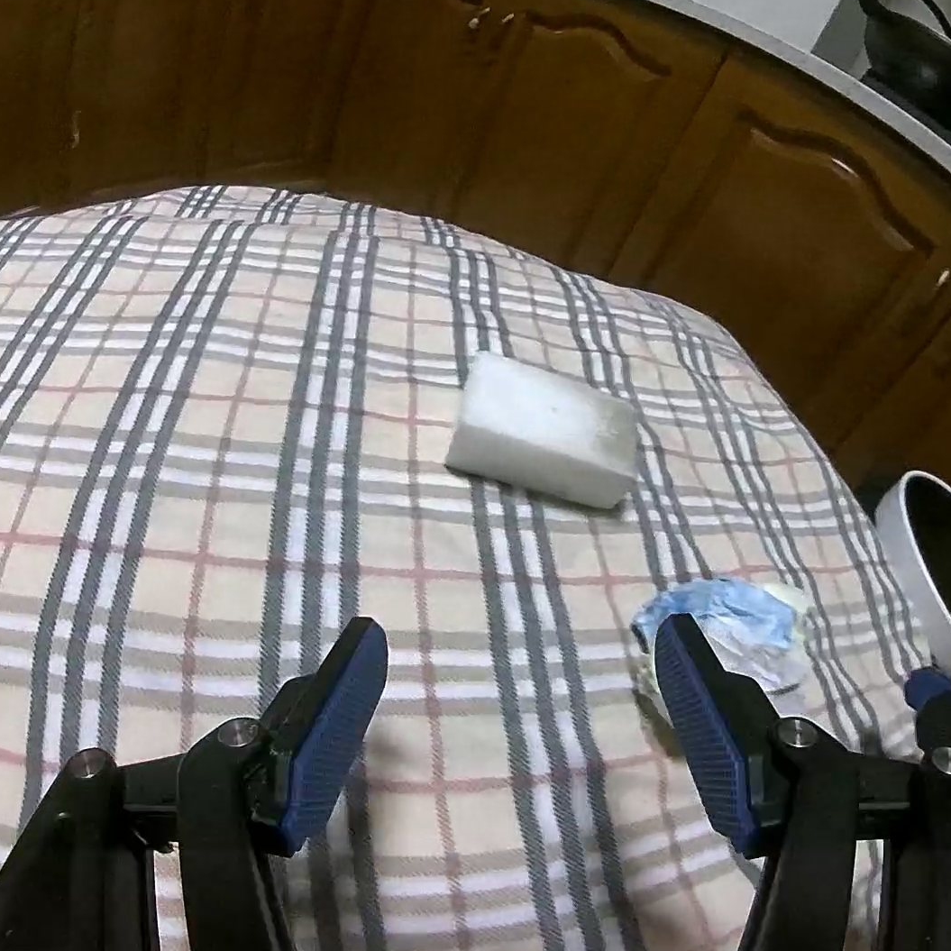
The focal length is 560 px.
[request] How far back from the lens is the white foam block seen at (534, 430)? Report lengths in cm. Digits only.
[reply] 22.3
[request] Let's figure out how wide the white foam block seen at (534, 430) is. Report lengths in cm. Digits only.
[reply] 5.3
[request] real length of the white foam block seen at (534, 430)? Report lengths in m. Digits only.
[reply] 0.077
